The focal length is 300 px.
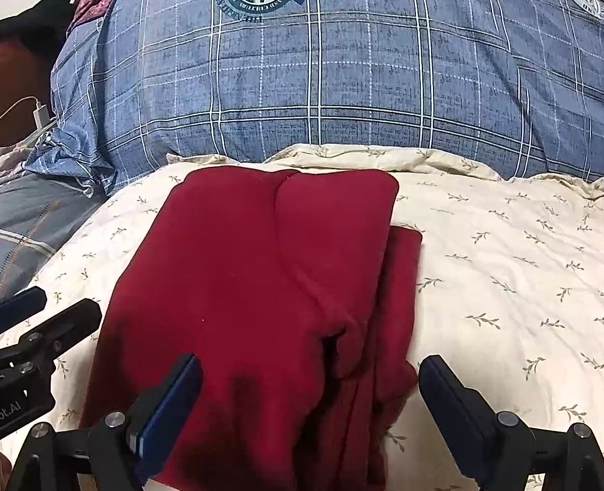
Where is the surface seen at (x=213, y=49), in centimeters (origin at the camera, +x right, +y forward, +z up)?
(-13.4, 37.3, 30.3)

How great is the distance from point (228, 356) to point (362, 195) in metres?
0.133

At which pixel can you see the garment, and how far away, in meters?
(263, 311), 0.148 meters

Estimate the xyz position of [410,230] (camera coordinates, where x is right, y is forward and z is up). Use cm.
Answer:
(9.0, 23.9, 1.3)

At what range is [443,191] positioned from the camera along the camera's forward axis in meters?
0.326

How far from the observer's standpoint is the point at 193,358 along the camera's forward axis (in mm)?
99

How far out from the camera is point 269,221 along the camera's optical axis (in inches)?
7.60

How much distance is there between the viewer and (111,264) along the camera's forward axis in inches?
11.21

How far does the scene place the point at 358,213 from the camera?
186 millimetres

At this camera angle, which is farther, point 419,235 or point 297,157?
point 297,157

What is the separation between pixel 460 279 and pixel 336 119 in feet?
0.893

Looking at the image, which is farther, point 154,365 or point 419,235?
point 419,235

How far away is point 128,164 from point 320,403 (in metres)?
0.523

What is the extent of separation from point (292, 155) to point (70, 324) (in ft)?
1.126

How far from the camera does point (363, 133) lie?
0.383 m

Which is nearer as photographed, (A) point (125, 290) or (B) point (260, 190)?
(A) point (125, 290)

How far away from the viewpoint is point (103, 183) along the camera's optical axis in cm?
47.1

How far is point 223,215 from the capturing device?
7.72 inches
